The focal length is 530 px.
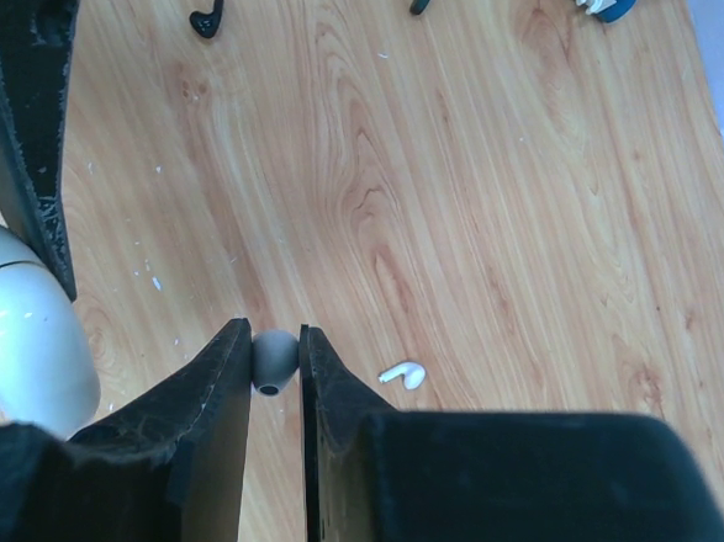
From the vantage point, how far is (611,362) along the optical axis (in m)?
0.456

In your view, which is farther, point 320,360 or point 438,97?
point 438,97

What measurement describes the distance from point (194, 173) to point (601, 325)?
33.9 cm

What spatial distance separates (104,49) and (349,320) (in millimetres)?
231

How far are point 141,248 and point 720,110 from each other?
0.498 m

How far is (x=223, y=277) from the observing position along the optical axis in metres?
0.329

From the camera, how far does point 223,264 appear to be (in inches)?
12.97

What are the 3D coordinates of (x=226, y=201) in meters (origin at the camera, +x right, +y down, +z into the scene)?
(-0.087, -0.044, 0.330)

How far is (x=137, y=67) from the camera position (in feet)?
1.010

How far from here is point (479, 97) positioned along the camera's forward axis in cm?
40.5

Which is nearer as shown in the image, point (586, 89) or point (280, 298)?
point (280, 298)

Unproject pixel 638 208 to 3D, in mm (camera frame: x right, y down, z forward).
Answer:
(226, -52, 466)

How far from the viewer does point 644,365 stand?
469mm

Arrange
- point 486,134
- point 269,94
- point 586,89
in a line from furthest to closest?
point 586,89 > point 486,134 > point 269,94

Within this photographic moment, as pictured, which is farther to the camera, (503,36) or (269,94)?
(503,36)

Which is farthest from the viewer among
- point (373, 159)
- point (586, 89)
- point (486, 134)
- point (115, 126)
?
point (586, 89)

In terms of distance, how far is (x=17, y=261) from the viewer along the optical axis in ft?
0.330

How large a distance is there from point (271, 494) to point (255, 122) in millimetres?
244

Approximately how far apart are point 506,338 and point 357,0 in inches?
10.49

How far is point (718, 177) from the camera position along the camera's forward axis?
0.503 meters

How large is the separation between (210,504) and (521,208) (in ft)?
1.254

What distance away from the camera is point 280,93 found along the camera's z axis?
34.4 centimetres

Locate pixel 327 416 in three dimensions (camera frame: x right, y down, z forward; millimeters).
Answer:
(-5, 22, 81)
